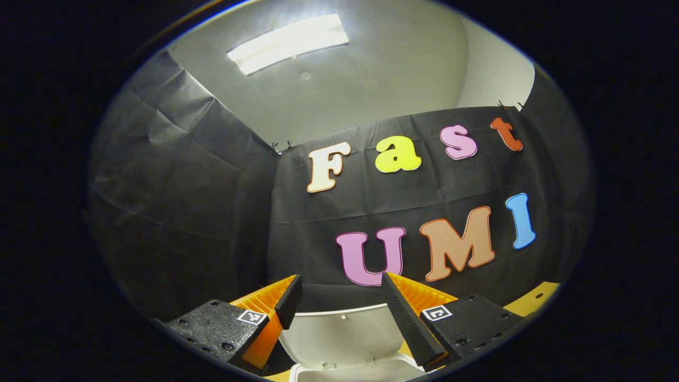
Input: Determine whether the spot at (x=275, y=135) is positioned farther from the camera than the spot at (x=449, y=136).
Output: Yes.
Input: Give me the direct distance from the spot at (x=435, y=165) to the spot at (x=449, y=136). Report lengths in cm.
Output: 22.5 centimetres.
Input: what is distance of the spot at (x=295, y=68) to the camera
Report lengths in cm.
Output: 113.4 centimetres.
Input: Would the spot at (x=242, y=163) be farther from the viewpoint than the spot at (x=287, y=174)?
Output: No.
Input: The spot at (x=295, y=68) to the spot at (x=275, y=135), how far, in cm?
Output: 114.0 centimetres.
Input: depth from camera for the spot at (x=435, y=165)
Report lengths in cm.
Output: 68.4 centimetres.
